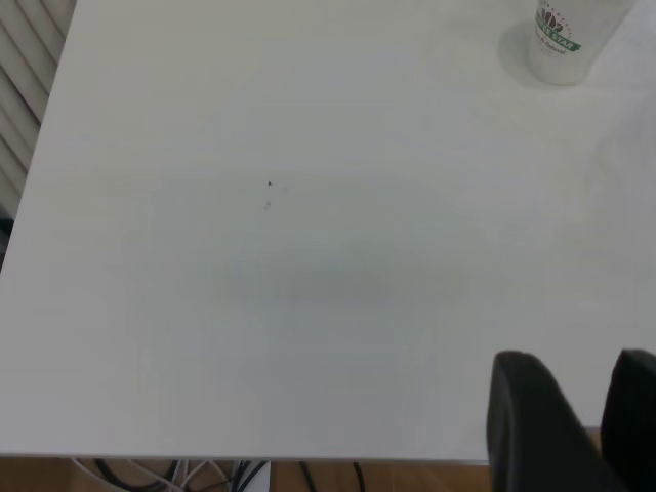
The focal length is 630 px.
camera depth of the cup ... 554 mm
